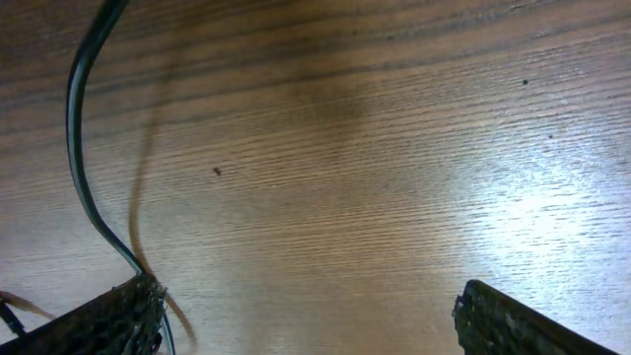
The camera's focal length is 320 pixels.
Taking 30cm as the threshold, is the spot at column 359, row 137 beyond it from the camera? No
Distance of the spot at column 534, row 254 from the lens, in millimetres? It's about 153mm away.
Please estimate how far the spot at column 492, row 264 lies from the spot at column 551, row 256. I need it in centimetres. Close to 2.7cm.
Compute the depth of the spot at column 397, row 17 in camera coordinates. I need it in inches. Maybe 4.5in.
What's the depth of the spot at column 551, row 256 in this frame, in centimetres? The camera is 15.2cm from the spot at column 551, row 256.
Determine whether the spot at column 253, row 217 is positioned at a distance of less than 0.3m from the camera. Yes
